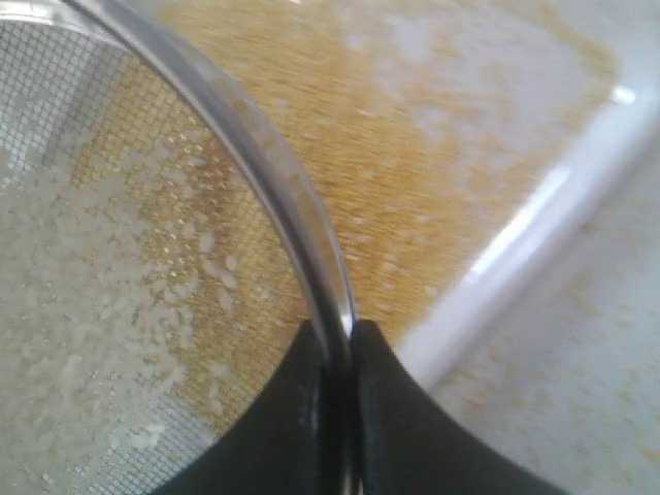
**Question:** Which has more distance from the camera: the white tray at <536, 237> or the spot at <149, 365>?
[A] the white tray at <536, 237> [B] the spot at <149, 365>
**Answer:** [A]

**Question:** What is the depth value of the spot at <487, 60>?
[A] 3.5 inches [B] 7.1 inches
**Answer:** [B]

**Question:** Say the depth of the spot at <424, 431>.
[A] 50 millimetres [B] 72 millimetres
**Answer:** [B]

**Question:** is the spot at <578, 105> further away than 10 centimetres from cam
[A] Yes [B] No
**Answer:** [A]

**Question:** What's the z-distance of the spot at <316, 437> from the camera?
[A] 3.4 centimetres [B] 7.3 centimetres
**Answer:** [B]

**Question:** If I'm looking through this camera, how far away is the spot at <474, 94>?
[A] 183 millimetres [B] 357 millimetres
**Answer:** [A]

